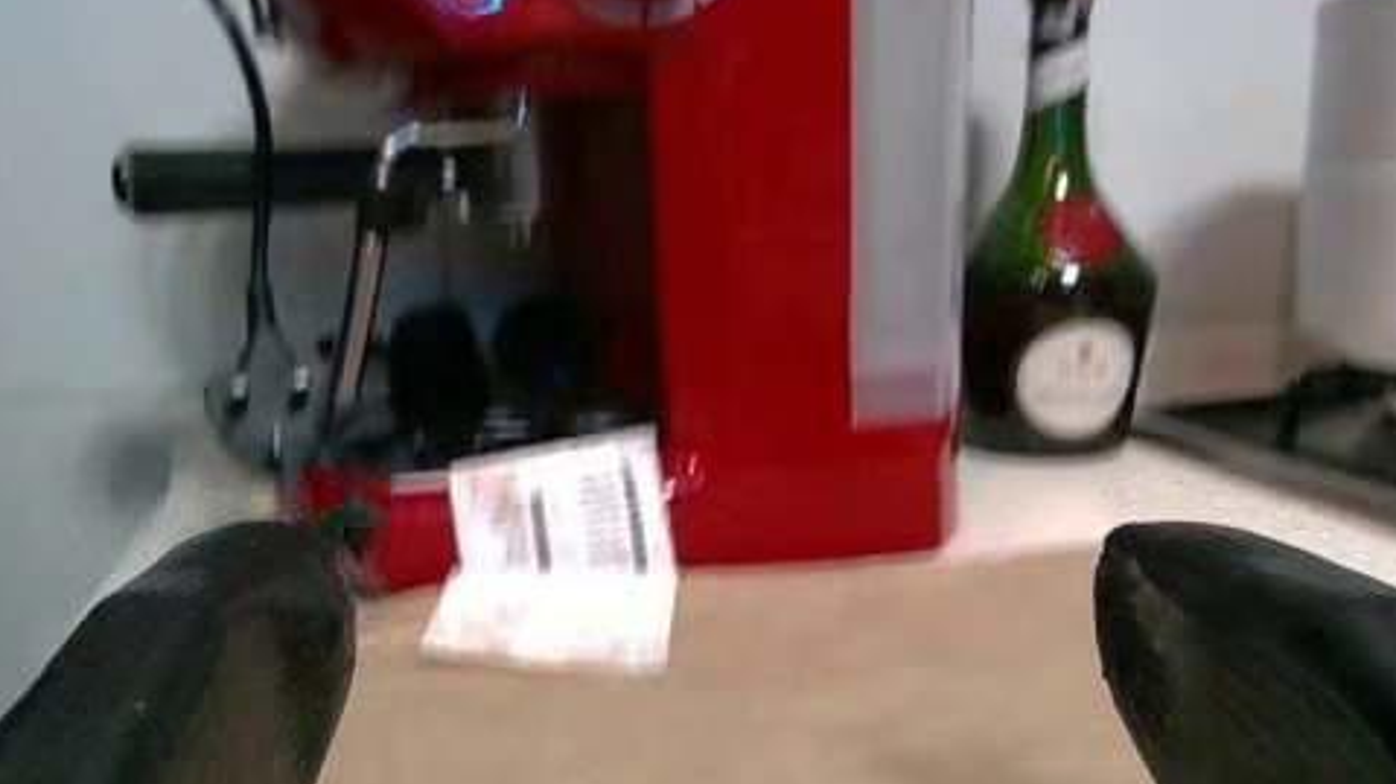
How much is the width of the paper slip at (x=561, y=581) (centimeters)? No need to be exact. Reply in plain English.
Around 7 centimetres, I'd say.
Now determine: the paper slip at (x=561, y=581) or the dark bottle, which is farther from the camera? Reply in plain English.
The farther one is the dark bottle.
